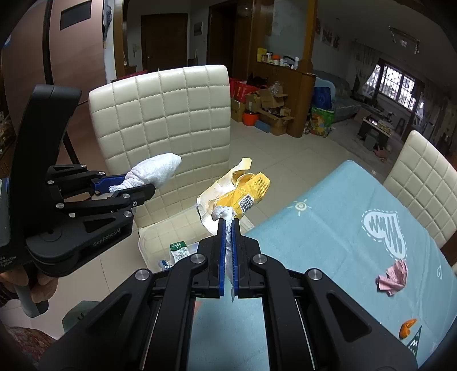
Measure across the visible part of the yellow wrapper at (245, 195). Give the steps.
Physical span ≈ 2.4 cm
Opposite edges: (235, 185), (254, 204)
Span in pixels = √((254 - 235)² + (204 - 185)²) = 27 px
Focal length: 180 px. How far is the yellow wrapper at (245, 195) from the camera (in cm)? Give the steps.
Depth = focal length · physical span / span in pixels = 180 · 2.4 / 27 = 16.0 cm
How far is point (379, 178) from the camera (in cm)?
168.4
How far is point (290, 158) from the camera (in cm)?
177.8
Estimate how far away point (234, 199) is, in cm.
14.0
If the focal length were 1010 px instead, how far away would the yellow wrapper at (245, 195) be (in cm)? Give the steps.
Depth = focal length · physical span / span in pixels = 1010 · 2.4 / 27 = 89.8 cm
